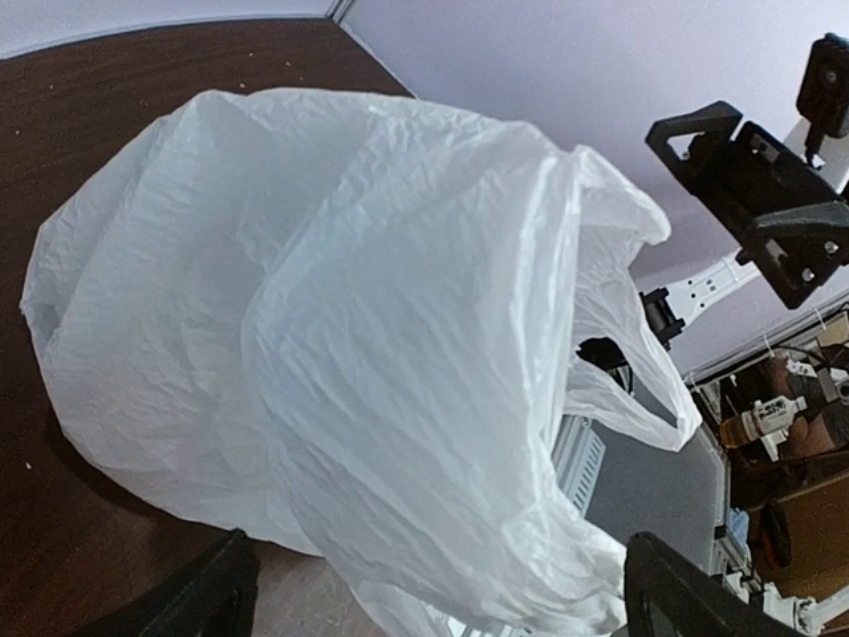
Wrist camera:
[INFO] fingertip aim correction toward the bag located at 390,378: 0.012 m to the left, then 0.033 m up
[INFO] the bag located at 390,378 distance along gripper axis: 0.028 m
